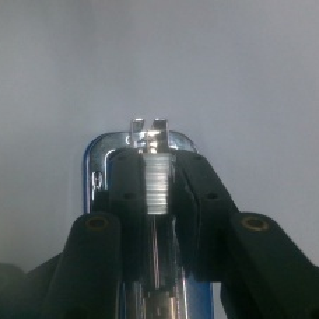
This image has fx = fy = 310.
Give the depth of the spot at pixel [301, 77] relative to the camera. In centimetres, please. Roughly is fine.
Approx. 19 cm.
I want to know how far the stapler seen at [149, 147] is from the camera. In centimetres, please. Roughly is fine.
Approx. 10 cm.
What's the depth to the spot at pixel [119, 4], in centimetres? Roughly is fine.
Approx. 18 cm.
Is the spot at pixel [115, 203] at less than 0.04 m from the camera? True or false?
False.
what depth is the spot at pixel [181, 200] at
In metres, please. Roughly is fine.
Approx. 0.09 m.
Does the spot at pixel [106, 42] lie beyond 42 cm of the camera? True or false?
False.
